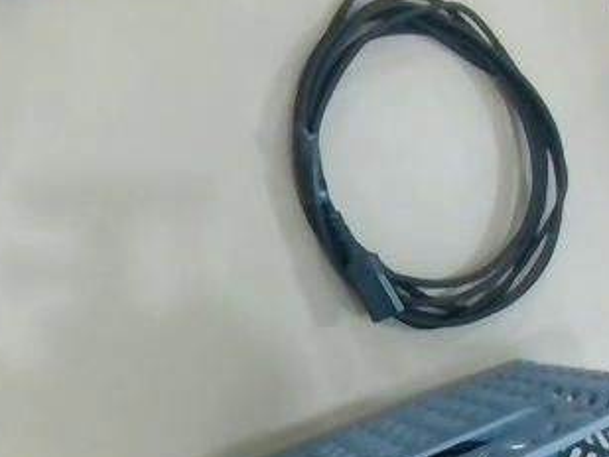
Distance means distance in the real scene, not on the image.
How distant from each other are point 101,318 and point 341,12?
18.8 cm

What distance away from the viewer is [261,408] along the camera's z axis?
0.335m

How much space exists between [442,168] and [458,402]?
0.121 m

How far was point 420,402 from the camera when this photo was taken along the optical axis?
35.4 cm

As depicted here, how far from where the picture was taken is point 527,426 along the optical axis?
0.277 metres

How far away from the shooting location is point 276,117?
1.121 feet

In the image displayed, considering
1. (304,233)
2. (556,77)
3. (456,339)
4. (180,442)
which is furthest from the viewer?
(556,77)

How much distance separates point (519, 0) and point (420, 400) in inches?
9.18

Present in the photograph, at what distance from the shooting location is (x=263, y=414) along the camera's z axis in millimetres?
336

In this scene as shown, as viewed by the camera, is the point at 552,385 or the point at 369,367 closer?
the point at 552,385

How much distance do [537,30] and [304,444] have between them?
26.6cm

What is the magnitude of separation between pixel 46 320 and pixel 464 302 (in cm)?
20.7

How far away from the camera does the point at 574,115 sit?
15.81 inches

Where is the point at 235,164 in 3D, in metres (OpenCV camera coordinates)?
(-0.032, -0.030, 0.334)

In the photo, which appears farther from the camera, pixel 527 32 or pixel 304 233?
pixel 527 32

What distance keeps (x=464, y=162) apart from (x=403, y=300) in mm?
83

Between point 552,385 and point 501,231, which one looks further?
point 501,231

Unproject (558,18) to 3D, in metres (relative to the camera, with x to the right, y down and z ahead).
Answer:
(0.149, -0.129, 0.400)

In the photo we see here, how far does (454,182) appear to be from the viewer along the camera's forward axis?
37.3 cm

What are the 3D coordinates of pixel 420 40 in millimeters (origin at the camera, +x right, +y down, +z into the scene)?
(60, -101, 369)

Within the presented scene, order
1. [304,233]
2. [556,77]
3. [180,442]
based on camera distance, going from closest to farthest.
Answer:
[180,442] < [304,233] < [556,77]

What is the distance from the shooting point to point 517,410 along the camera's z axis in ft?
0.978

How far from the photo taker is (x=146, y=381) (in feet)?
1.044
